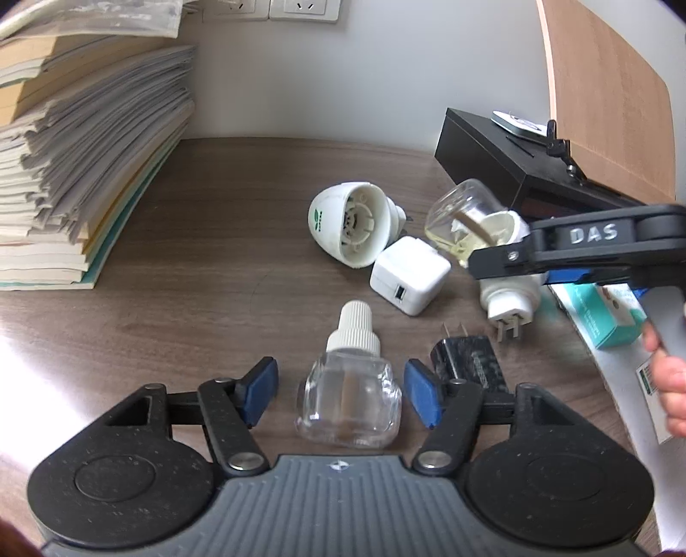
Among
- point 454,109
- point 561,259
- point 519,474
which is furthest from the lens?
point 454,109

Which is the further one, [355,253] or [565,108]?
[565,108]

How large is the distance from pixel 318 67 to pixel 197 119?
0.175 metres

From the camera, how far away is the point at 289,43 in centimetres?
30.2

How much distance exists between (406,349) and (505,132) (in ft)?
1.040

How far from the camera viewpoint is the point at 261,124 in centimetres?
37.9

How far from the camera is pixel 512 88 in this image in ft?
1.147

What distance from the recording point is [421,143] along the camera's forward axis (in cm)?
41.5

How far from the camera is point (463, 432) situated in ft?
0.231

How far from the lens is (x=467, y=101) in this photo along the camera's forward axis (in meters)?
0.369

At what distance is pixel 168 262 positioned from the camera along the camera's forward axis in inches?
8.18

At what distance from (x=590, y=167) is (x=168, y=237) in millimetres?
414

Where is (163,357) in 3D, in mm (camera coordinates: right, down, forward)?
(-101, 36, 159)

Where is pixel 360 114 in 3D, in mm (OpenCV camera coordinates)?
(25, -241, 381)

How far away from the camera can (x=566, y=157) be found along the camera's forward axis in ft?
0.795

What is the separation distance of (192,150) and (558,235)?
39.0cm

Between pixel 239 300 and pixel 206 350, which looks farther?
pixel 239 300

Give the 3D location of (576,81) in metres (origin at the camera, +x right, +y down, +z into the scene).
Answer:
(0.268, -0.242, 0.227)

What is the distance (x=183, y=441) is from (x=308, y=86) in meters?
0.403

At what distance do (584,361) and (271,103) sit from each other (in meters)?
0.446

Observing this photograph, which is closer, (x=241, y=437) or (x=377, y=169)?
(x=241, y=437)

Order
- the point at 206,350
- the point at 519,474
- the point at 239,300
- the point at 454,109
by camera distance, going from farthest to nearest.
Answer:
the point at 454,109 → the point at 239,300 → the point at 206,350 → the point at 519,474

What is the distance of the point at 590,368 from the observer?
19.0 centimetres
